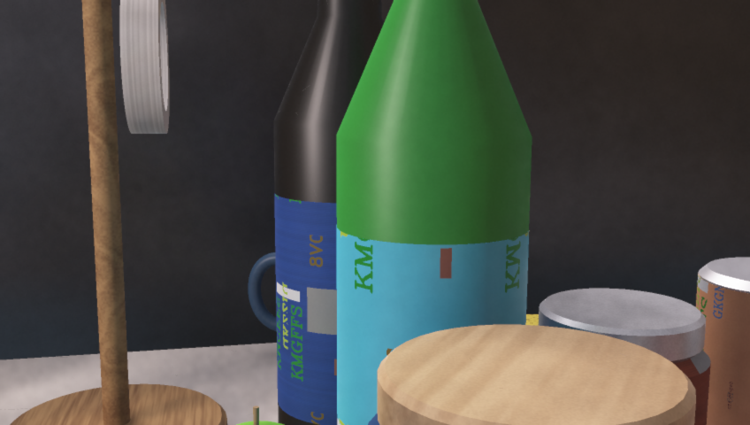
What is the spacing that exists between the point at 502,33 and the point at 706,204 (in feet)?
0.930

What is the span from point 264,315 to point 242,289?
0.497ft

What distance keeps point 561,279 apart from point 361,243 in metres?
0.575

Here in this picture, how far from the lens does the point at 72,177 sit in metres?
0.736

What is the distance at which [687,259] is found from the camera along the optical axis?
34.60 inches

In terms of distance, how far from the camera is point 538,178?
2.720 ft

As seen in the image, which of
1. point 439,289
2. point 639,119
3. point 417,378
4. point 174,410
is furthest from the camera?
point 639,119

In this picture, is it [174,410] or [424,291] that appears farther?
[174,410]

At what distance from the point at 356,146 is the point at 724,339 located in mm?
232

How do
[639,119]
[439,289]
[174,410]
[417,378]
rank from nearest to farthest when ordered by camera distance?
[417,378] → [439,289] → [174,410] → [639,119]

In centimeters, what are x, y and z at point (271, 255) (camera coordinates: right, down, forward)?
(-7.6, 3.2, 62.9)

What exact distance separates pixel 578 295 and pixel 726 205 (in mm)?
562

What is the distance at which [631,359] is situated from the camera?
229 mm

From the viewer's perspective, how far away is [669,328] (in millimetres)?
338

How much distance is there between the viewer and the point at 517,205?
1.026ft

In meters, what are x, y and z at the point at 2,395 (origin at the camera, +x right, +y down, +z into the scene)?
(-0.245, 0.120, 0.558)

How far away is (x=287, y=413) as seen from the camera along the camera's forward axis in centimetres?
42.8

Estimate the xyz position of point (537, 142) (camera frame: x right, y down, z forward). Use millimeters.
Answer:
(157, -68, 823)

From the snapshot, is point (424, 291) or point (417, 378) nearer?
point (417, 378)

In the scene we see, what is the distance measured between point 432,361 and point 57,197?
0.589 m

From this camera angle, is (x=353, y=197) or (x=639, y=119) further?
(x=639, y=119)

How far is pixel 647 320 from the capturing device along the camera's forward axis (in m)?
0.348

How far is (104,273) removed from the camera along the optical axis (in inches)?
18.14
